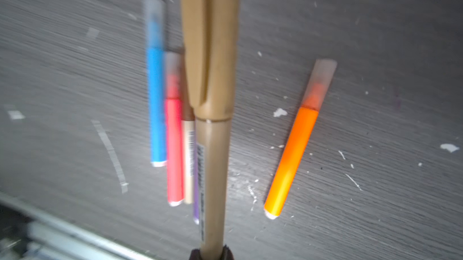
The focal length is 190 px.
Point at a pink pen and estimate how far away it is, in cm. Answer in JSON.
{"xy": [176, 196], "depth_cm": 18.9}
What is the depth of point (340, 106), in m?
0.161
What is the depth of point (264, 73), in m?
0.163
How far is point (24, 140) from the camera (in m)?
0.218
